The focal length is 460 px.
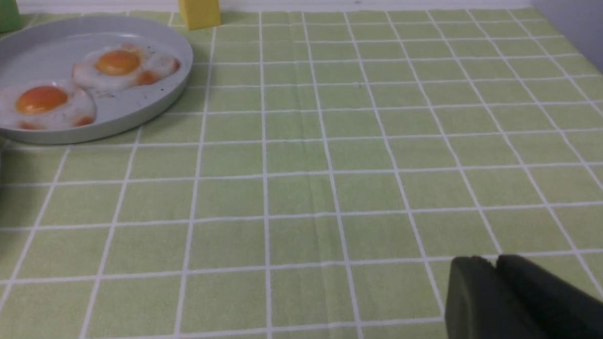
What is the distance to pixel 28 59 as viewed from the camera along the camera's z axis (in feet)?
1.424

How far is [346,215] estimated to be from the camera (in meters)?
0.305

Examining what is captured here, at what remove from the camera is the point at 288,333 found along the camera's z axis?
0.793 ft

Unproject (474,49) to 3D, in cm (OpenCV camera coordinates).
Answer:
(17.8, -12.4, 47.8)

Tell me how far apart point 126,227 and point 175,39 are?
8.87 inches

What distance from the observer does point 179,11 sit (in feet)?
1.735

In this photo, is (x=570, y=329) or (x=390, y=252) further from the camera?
(x=390, y=252)

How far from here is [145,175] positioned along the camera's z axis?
32.9 cm

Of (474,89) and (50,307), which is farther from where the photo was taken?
(474,89)

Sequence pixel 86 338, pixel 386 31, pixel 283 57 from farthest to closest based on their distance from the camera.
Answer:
pixel 386 31, pixel 283 57, pixel 86 338

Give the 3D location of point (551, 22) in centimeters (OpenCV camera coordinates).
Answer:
(30.3, -17.9, 56.5)

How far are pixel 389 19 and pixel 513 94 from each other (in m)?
0.176

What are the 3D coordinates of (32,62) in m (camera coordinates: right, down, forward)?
(-0.247, -0.098, 0.431)

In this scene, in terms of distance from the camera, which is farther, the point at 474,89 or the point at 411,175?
the point at 474,89

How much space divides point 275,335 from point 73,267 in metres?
0.127

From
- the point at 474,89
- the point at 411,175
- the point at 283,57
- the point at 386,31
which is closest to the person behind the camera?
the point at 411,175

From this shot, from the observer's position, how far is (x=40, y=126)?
1.160 feet

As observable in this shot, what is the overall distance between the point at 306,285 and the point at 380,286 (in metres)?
0.042

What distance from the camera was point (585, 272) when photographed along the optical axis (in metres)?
0.274

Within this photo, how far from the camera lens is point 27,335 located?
0.239 metres

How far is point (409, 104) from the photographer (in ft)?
1.322

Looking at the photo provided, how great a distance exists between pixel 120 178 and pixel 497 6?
18.61 inches

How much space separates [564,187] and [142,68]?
0.356 m
